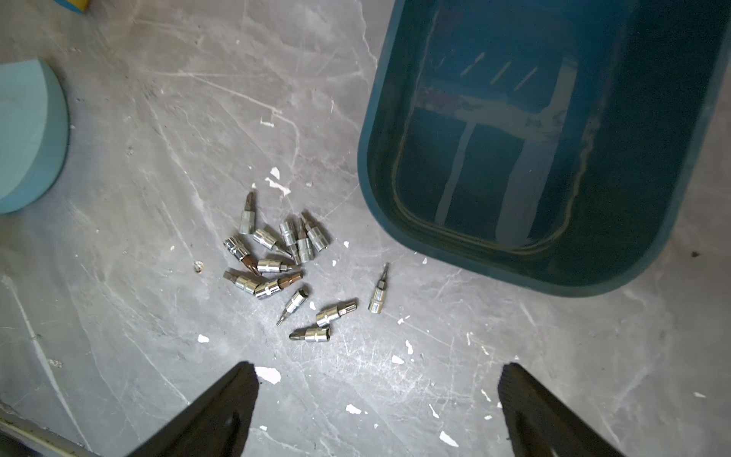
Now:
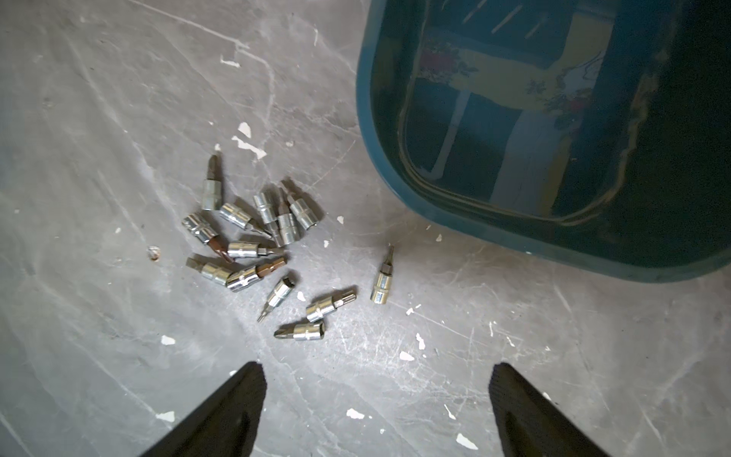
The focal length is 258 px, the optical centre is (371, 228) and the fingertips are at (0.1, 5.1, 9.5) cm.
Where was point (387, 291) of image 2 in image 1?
[381, 303]
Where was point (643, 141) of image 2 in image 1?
[582, 190]
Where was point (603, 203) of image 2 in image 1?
[552, 239]
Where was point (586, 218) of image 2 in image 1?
[540, 250]
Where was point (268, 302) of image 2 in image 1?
[286, 309]
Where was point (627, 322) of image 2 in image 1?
[583, 337]
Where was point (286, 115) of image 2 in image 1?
[307, 162]
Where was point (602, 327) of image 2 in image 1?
[562, 340]
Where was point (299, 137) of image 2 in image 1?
[316, 179]
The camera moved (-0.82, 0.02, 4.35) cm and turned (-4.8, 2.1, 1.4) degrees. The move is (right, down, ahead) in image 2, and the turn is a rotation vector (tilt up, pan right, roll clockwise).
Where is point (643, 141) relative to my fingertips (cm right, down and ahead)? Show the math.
Match in image 1: (582, 190)
Lens distortion: small
With the camera's turn undone = (582, 190) rotated by (4.8, -2.1, -1.4) degrees = (569, 164)
Parallax in x = 569 - 643 = -74 px
Pixels from centre = 569 - 371 = 198 px
Depth = (focal length * move right - pixels from centre * move ahead) / parallax = (258 * (-0.82) - 198 * 4.35) / (-74) = (-211.56 - 861.3) / (-74) = -1072.86 / (-74) = 14.5 cm
Right of the camera ~ 15.4 cm
Down from the camera ~ -4.6 cm
From the fingertips = (right, down, depth) - fingertips = (15.4, -4.6, 14.5) - (0.1, 5.1, 9.5) = (15.3, -9.7, 5.0) cm
Between the fingers? no
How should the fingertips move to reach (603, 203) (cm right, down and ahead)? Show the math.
Match in image 1: (552, 239)
Lens distortion: small
With the camera's turn undone = (552, 239) rotated by (4.8, -2.1, -1.4) degrees = (538, 213)
Parallax in x = 538 - 603 = -65 px
Pixels from centre = 538 - 371 = 167 px
Depth = (focal length * move right - pixels from centre * move ahead) / parallax = (258 * (-0.82) - 167 * 4.35) / (-65) = (-211.56 - 726.45) / (-65) = -938.01 / (-65) = 14.4 cm
Right of the camera = (x - centre x) * depth / focal length = (603 - 371) * 14.4 / 258 = 12.9 cm
Down from the camera = (y - centre y) * depth / focal length = (203 - 228) * 14.4 / 258 = -1.4 cm
From the fingertips = (right, down, depth) - fingertips = (12.9, -1.4, 14.4) - (0.1, 5.1, 9.5) = (12.8, -6.5, 4.9) cm
Between the fingers? no
